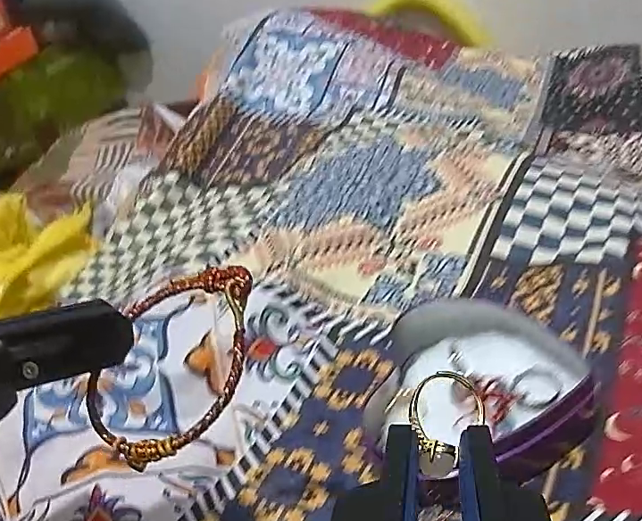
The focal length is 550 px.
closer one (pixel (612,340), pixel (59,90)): Pixel (612,340).
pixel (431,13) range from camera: 132.4 centimeters.
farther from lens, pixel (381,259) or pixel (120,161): Pixel (120,161).
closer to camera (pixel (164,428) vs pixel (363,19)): Pixel (164,428).
